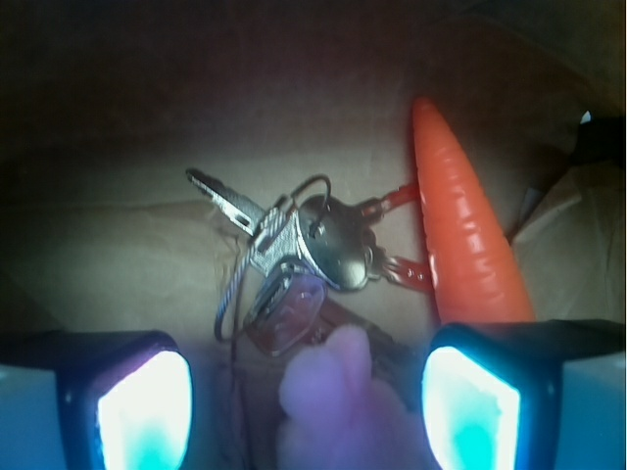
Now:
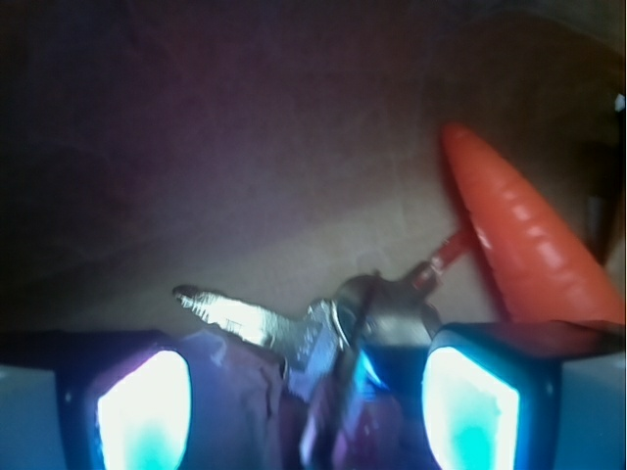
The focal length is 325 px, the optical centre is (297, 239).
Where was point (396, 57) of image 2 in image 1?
[388, 35]
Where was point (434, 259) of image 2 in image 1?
[385, 201]
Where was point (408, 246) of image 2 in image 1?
[367, 185]
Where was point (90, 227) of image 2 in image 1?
[138, 108]
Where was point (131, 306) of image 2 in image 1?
[153, 176]
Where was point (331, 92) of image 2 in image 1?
[333, 50]
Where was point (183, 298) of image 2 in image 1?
[192, 177]
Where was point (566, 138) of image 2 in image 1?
[524, 136]
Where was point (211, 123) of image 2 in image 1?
[240, 53]
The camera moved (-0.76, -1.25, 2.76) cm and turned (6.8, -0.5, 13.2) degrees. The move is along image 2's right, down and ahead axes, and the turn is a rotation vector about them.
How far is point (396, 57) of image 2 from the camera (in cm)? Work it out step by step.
In image 1: (388, 35)
Lens distortion: too large to triangulate
Depth by eye ≈ 6.9 cm
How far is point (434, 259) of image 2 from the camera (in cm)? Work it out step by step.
In image 1: (385, 201)
Lens distortion: small
Without the rotation = (385, 201) rotated by (-6.8, 0.5, -13.2) degrees = (381, 220)
Disparity in x = 381 - 434 = -53 px
Pixels from centre = 381 - 297 = 84 px
Depth = (focal length × move right - pixels from centre × move ahead) / disparity = (325 × (-0.76) - 84 × 2.76) / (-53) = (-247 - 231.84) / (-53) = -478.84 / (-53) = 9.0 cm
